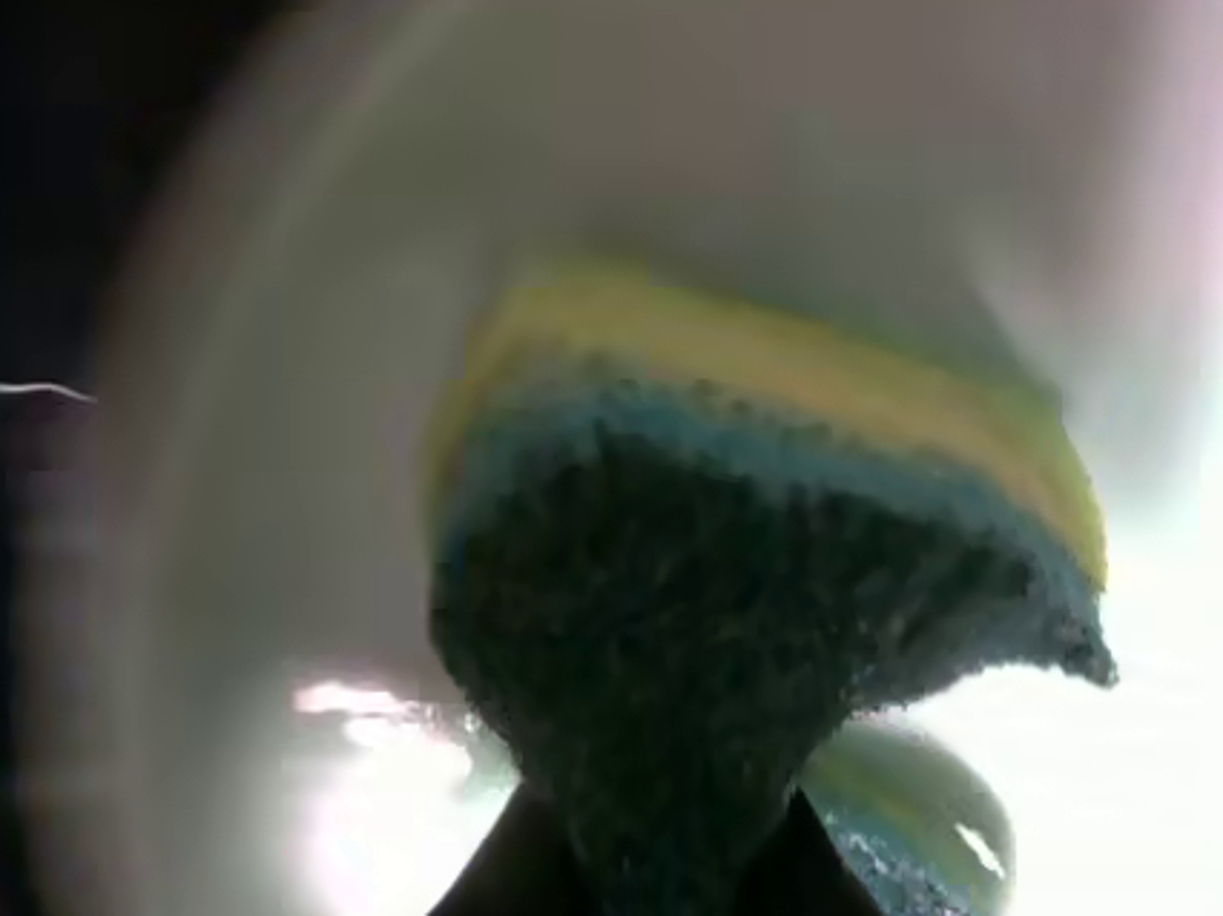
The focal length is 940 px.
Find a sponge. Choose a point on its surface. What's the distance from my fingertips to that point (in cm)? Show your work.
Where the fingertips would meet: at (645, 767), depth ≈ 9.5 cm
Sponge: at (767, 521), depth ≈ 7.7 cm
Forward = object depth − fingertip depth = 7.7 − 9.5 = -1.8 cm
Right of the fingertips ≈ 1.0 cm
Down from the fingertips ≈ -2.7 cm
Total distance = √(forward² + right² + down²) = √((-1.8)² + 1.0² + (-2.7)²) = 3.4 cm
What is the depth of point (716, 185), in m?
0.082
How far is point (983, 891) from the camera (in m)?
0.122
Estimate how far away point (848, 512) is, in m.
0.079
